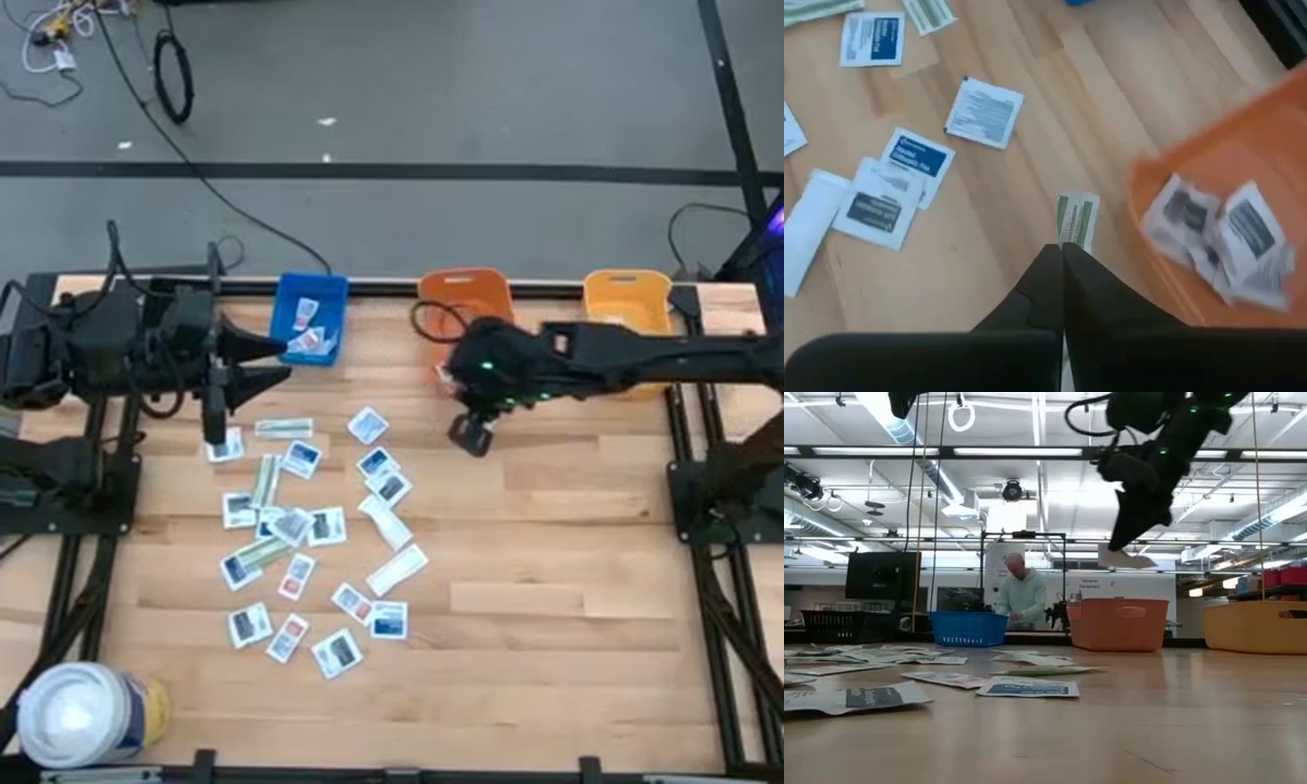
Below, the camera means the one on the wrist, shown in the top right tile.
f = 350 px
point column 1189, row 195 depth from viewpoint (millimeters) ... 256
farther object (point column 1048, row 304 | point column 789, row 56) ... point column 789, row 56
depth at point column 1256, row 83 (millimeters) ... 289
point column 1090, row 292/point column 1173, row 252 farther from lens ... point column 1173, row 252
point column 858, row 42 depth estimate (millimeters) ... 279
Distance (point column 1189, row 195, point column 1173, row 252) (millimeters) ... 43
